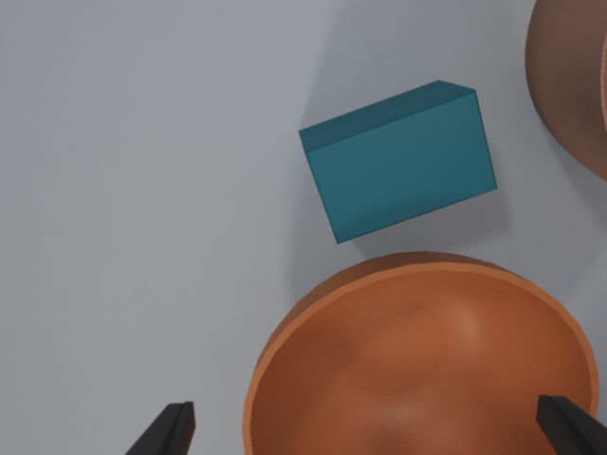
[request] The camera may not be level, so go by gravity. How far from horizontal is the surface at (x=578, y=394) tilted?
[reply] 81°
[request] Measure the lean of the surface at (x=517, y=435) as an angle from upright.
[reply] 26°
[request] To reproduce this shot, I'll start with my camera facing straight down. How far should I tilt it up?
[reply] 21°
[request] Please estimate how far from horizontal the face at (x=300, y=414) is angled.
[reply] 50°
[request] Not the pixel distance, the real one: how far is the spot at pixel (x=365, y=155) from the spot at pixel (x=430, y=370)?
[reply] 12.9 centimeters
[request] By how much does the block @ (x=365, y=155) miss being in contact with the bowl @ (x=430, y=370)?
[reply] 1.0 centimeters
